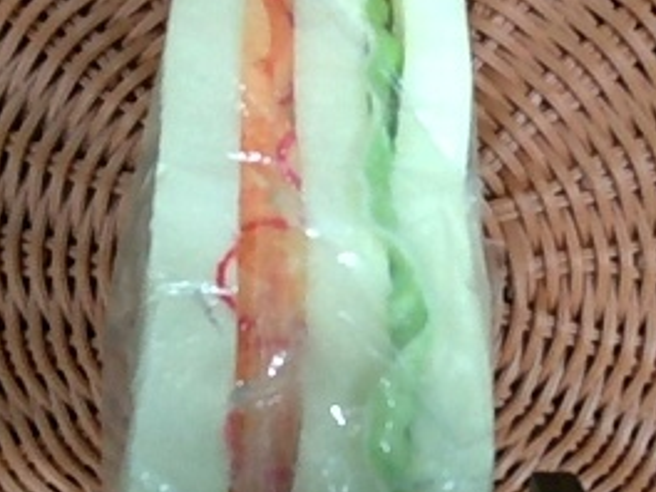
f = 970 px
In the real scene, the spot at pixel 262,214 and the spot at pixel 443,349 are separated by 3.1 cm, point to point.
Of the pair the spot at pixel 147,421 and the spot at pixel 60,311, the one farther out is the spot at pixel 60,311.
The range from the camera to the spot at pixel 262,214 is 13.3 cm.
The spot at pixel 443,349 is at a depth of 13.3 cm.
